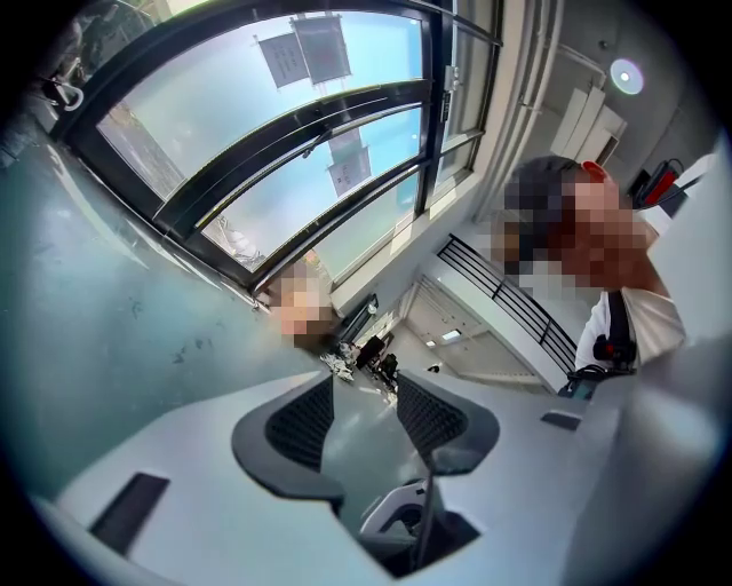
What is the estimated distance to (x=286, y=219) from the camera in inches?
45.72

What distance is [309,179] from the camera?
1058 mm

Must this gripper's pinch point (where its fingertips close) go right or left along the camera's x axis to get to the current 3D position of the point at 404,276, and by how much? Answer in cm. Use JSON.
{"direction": "right", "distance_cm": 75.4}

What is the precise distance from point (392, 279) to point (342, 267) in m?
1.056

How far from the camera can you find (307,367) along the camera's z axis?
1.232 meters

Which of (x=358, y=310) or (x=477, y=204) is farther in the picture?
(x=477, y=204)

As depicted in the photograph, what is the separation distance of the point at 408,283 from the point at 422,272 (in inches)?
15.79

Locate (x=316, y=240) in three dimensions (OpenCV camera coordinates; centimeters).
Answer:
(-41.4, -43.8, 141.8)

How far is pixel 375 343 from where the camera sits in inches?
176.85

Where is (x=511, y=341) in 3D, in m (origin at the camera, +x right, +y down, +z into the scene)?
(2.907, 0.984, 2.739)

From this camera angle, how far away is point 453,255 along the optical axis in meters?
3.616

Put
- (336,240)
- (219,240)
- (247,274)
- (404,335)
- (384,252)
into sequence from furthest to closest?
(404,335), (384,252), (336,240), (247,274), (219,240)

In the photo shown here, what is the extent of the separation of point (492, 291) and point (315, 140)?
4.023 m

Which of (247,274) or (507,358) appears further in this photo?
(507,358)

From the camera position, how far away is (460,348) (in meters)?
5.211

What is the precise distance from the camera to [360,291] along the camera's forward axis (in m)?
2.280

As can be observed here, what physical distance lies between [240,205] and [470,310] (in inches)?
151.03

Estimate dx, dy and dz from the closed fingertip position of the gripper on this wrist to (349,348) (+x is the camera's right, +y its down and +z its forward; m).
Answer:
(-0.239, 0.812, 2.447)

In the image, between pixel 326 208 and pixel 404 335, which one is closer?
pixel 326 208

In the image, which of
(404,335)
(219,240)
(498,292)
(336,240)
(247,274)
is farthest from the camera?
(404,335)

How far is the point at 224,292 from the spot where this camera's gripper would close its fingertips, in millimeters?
1247

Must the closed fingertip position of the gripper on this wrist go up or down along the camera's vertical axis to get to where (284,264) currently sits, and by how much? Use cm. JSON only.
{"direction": "up", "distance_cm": 27.8}

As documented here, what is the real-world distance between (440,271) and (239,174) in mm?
3514

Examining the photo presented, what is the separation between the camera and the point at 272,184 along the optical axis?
914 millimetres

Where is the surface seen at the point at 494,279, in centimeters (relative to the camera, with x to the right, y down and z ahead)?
(290.8, -27.0, 333.0)

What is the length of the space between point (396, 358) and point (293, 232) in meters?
6.450

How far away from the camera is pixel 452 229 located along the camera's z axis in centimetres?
355.3
